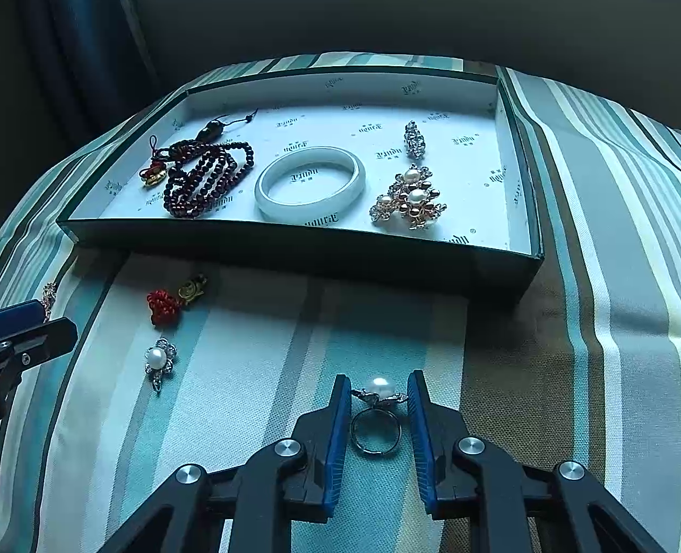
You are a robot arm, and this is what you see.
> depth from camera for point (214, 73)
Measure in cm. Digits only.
50.0
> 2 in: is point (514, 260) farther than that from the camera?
Yes.
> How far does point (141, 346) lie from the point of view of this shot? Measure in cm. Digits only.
15.4
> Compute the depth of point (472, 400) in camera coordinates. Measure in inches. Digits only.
4.6
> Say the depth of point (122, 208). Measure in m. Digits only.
0.235
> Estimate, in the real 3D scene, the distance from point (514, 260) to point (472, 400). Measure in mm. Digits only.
58
